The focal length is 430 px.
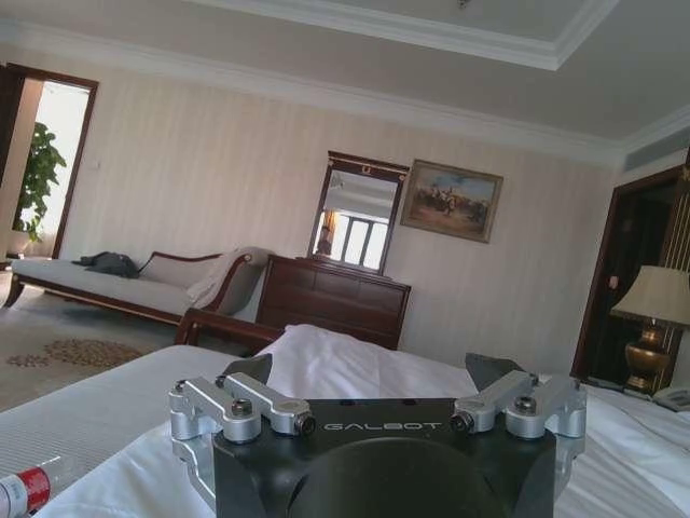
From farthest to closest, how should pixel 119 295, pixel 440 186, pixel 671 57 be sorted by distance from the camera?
pixel 440 186 > pixel 119 295 > pixel 671 57

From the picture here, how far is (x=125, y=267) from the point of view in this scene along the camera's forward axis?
11.713 feet

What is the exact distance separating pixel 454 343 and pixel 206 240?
2382 millimetres

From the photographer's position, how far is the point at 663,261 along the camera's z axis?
2.703 meters

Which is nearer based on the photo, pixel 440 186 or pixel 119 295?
pixel 119 295

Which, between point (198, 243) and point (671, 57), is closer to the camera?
point (671, 57)

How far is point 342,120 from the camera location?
3.770 metres

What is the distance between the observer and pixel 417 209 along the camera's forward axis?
370.7 cm

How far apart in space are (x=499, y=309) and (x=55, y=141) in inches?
181.04

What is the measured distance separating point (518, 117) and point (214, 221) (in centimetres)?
278.4

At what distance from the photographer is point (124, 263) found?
3.564 meters

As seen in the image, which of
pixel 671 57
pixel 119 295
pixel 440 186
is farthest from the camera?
pixel 440 186

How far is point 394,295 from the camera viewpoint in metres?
3.270

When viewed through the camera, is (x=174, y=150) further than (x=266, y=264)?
Yes

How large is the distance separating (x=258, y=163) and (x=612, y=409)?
10.790ft

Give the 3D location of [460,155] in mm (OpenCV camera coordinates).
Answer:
(1009, -944, 3691)

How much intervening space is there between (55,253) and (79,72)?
1689mm

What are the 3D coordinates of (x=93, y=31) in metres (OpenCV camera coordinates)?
(-2.226, -2.059, 3.740)

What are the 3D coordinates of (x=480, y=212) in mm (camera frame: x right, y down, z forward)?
(1171, -453, 3669)

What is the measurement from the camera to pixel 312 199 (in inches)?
148.87

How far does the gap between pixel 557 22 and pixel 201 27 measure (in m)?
2.495

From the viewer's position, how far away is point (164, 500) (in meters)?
0.493

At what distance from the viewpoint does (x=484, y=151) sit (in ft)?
12.062
